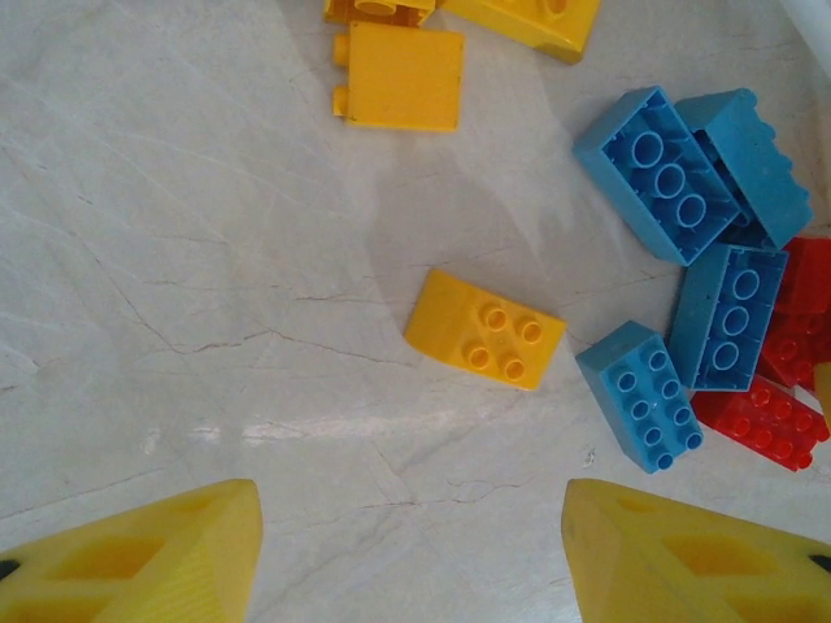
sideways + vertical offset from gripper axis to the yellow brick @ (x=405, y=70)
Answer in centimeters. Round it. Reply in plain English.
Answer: Slide 0 cm to the left and 7 cm up.
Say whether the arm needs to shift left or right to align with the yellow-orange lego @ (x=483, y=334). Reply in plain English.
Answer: Right, judging by the image.
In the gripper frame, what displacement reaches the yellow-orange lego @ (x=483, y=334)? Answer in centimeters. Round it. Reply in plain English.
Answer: In the end effector's frame, the offset from the fingertips to the yellow-orange lego @ (x=483, y=334) is 3 cm to the right, 2 cm down and 10 cm forward.
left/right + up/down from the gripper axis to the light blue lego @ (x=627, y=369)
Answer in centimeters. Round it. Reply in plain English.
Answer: The in-plane displacement from the gripper axis to the light blue lego @ (x=627, y=369) amounts to 9 cm to the right and 4 cm down.
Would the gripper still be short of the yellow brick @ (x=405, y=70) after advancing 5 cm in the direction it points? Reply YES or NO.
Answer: YES
